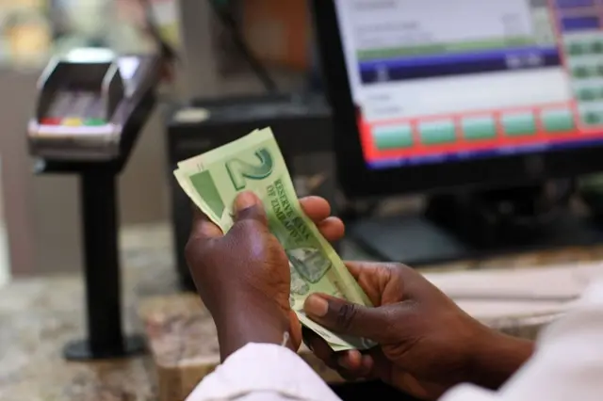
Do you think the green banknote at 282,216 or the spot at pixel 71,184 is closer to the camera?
The green banknote at 282,216 is closest.

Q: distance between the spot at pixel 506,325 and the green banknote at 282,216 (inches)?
Looks like 6.8 inches.

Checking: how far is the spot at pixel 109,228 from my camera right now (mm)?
868 millimetres.

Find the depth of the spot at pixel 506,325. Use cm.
Its depth is about 84.7 centimetres.

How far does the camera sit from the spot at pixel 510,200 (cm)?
The depth is 103.1 centimetres.

